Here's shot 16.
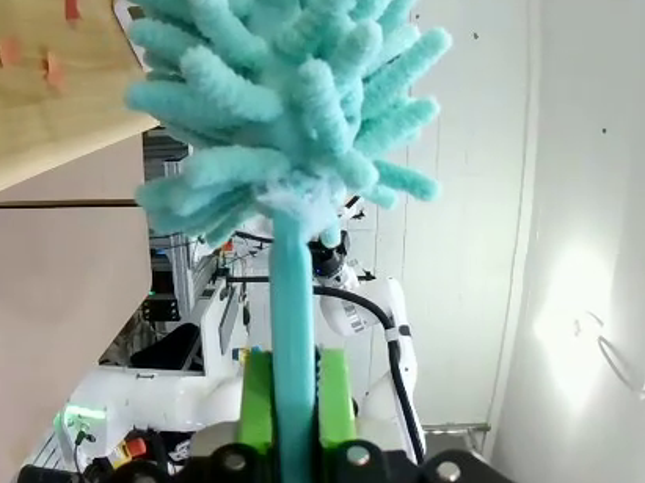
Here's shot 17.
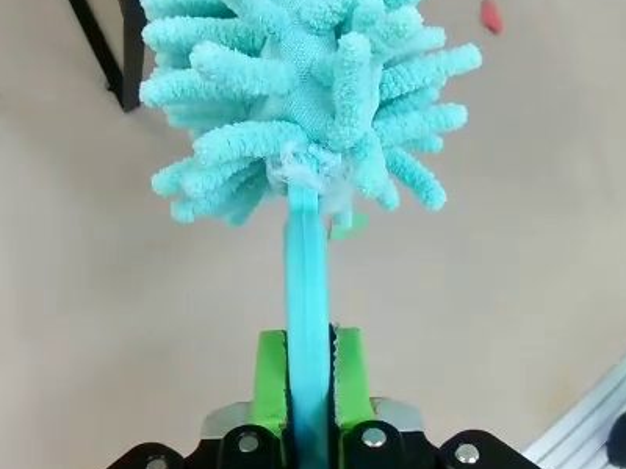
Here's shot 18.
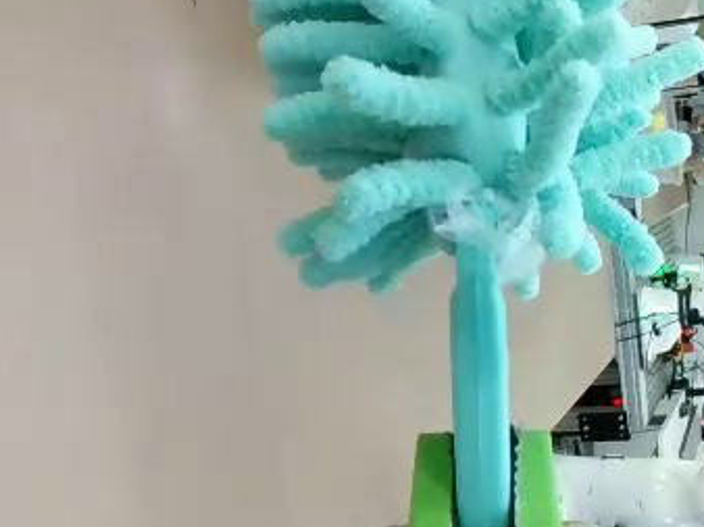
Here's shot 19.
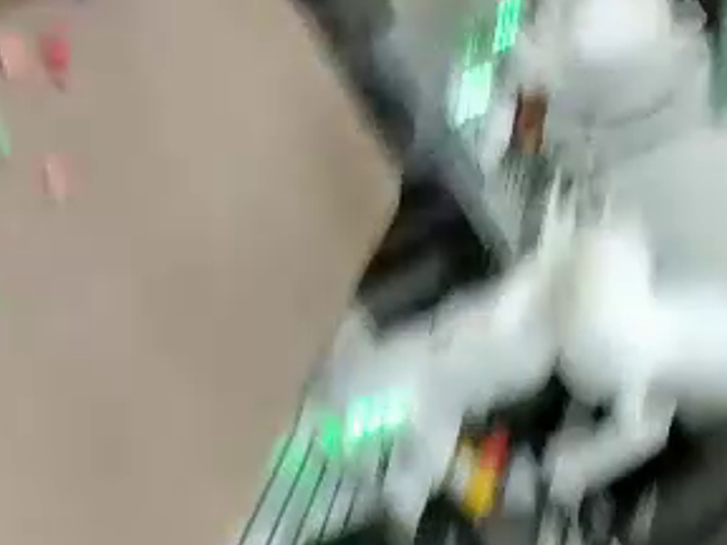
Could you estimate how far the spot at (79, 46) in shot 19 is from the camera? 0.70 metres
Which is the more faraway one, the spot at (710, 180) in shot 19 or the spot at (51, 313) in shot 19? the spot at (710, 180) in shot 19
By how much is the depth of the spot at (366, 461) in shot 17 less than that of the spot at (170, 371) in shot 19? 0.55 metres
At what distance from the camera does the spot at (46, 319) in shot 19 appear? 0.56 metres
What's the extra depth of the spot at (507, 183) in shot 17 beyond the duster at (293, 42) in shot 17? 0.34 metres
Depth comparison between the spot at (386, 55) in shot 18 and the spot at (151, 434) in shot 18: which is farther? the spot at (151, 434) in shot 18
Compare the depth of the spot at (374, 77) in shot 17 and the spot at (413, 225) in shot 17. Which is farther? the spot at (413, 225) in shot 17
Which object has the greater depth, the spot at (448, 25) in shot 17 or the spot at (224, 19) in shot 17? the spot at (448, 25) in shot 17
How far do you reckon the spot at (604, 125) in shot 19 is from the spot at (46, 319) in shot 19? 2.59 metres
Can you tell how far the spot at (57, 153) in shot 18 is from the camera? 0.33 metres
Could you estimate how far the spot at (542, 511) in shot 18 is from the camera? 0.11 metres
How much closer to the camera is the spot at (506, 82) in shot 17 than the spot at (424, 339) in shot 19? 0.62 metres
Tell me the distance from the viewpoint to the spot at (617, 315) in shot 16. 2.53 metres
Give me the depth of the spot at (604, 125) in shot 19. 2.91 metres
